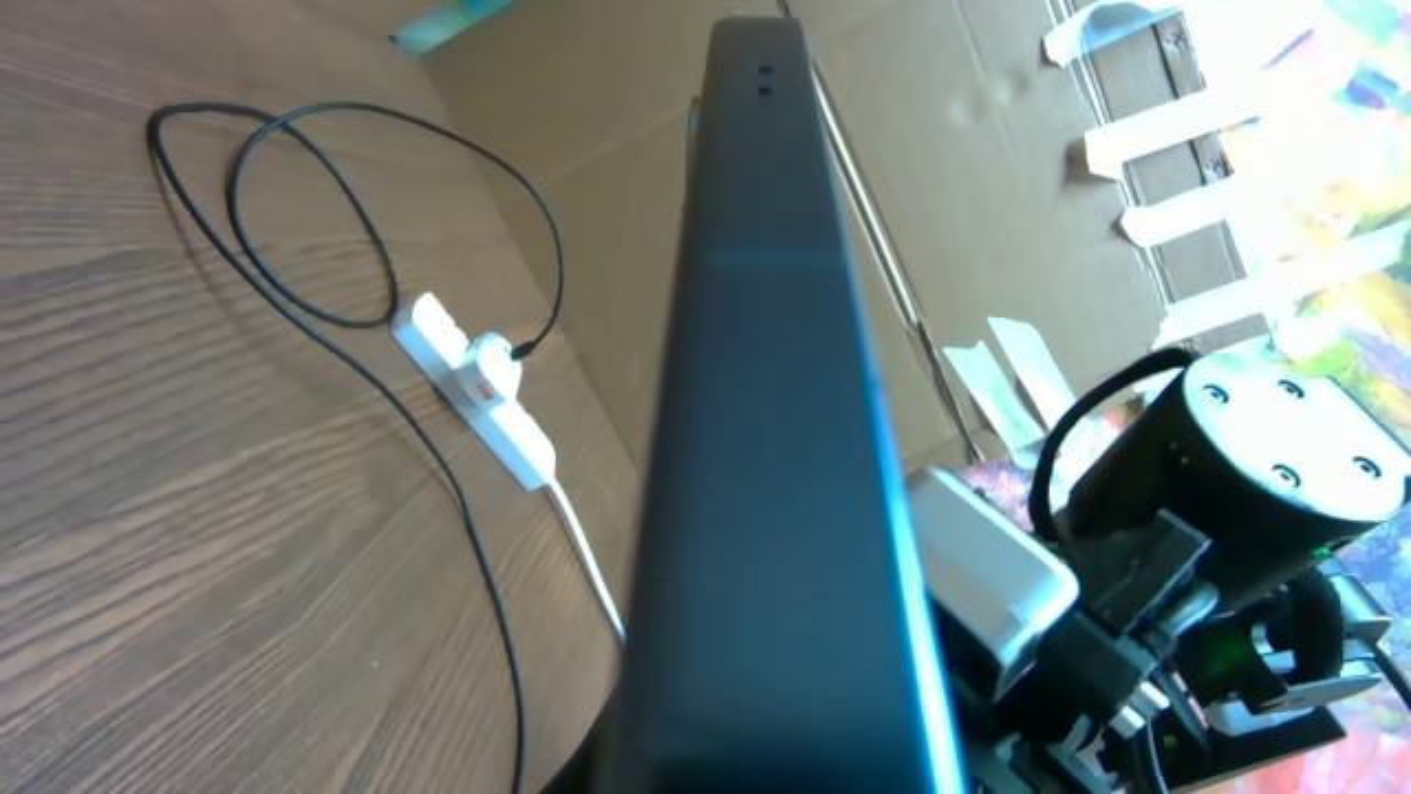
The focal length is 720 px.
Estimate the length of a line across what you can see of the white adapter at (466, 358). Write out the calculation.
Actual size ~ 20.2 cm
Endpoints: (415, 300), (555, 459)
Apparent size = sqrt((555 - 415)**2 + (459 - 300)**2) = 212 px
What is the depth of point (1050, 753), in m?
0.186
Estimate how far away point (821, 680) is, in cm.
4.5
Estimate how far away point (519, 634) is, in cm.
56.5
